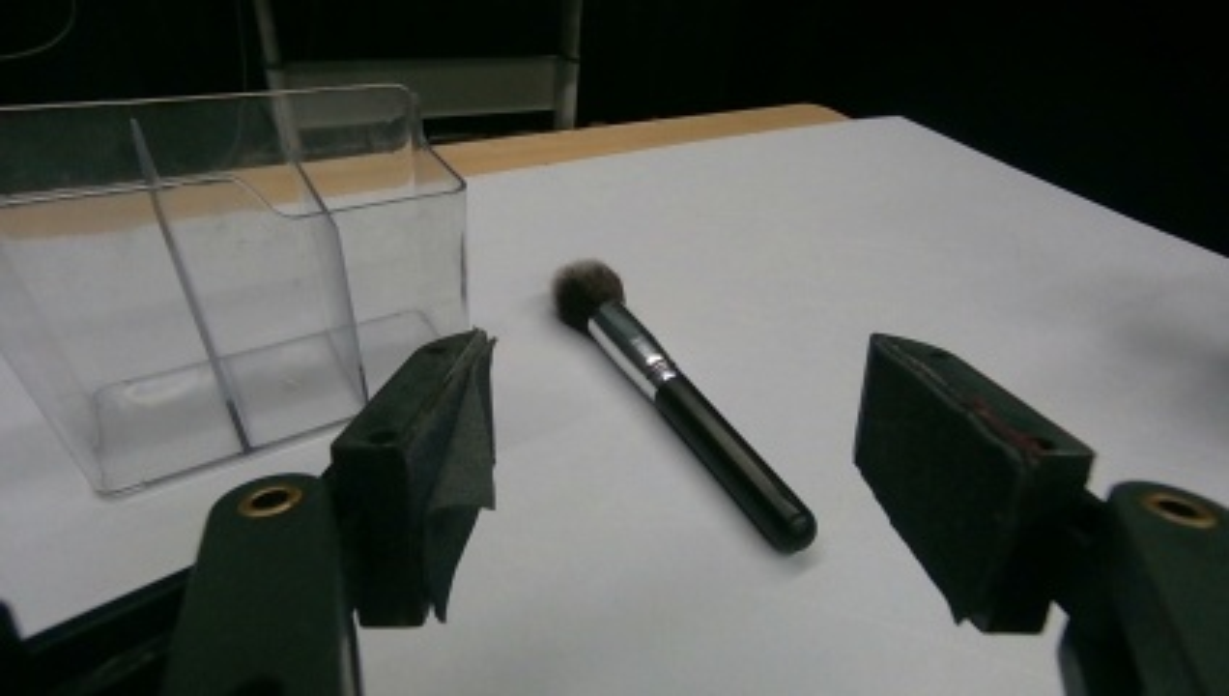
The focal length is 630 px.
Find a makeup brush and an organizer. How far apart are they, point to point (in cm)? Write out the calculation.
Makeup brush: pixel (589, 308), depth ≈ 28.2 cm
Organizer: pixel (233, 227), depth ≈ 16.9 cm
Offset in the image plane ≈ 9.3 cm
Depth offset = 28.2 − 16.9 = 11.3 cm
Distance = √(offset in the image plane² + depth offset²) = √(9.3² + 11.3²) = 14.6 cm
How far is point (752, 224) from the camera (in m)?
0.401
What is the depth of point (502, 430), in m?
0.239
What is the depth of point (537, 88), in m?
1.786
